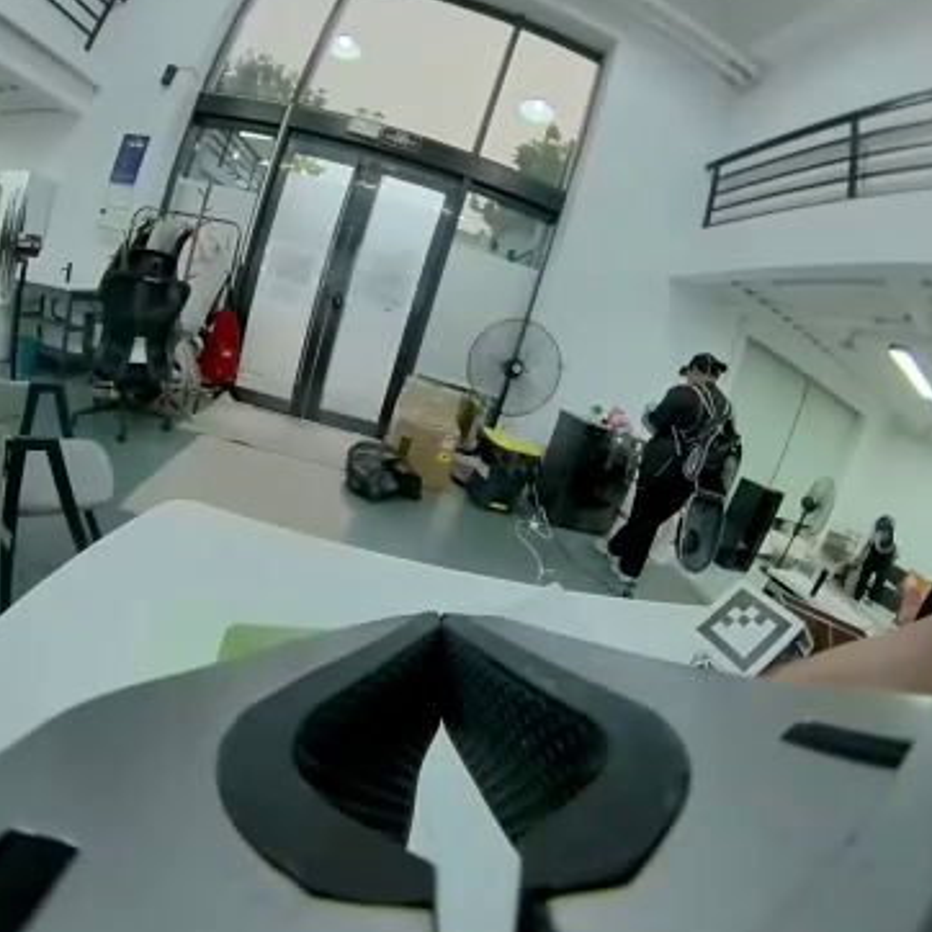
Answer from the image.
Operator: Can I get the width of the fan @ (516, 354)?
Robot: Approximately 0.76 m.
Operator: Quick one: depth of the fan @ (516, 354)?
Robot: It's about 3.04 m away.
